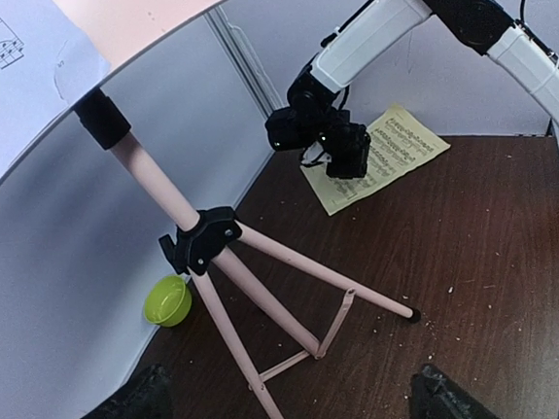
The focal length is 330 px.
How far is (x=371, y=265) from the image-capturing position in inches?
20.12

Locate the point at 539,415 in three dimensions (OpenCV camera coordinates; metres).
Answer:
(0.300, 0.238, 0.242)

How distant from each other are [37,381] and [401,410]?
0.622 meters

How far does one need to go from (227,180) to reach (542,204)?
0.690 meters

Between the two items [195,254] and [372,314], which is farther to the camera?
[372,314]

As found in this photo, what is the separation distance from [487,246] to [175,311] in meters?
0.548

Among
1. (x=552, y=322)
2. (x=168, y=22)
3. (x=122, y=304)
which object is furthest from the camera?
(x=122, y=304)

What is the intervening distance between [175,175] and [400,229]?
0.476 m

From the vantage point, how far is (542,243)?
1.250 feet

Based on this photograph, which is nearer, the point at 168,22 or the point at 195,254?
the point at 168,22

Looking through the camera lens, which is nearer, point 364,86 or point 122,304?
point 122,304

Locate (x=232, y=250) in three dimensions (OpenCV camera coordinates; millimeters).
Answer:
(-100, 87, 693)

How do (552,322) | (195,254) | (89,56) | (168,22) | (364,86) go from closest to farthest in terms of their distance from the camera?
(89,56)
(168,22)
(195,254)
(552,322)
(364,86)

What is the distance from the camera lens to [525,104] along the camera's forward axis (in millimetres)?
541

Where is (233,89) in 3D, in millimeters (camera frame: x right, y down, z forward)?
(-120, -312, 813)

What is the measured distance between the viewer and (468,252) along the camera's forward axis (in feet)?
1.446

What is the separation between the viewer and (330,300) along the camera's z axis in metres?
0.501

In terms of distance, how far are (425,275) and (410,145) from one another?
1.073 ft

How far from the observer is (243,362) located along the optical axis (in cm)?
28.0

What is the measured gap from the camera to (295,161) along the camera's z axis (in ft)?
2.693

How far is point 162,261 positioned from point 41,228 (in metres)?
0.274

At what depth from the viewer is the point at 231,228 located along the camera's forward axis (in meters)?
0.253

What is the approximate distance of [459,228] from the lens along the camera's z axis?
1.560ft
